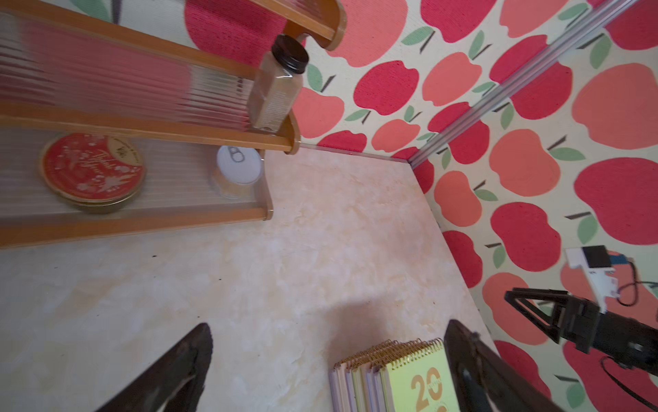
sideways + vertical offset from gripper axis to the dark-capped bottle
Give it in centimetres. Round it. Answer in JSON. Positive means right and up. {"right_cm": -5, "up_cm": 8}
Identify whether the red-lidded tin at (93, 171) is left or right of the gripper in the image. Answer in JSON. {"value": "left"}
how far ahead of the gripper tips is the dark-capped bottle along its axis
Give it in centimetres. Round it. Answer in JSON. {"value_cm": 23}
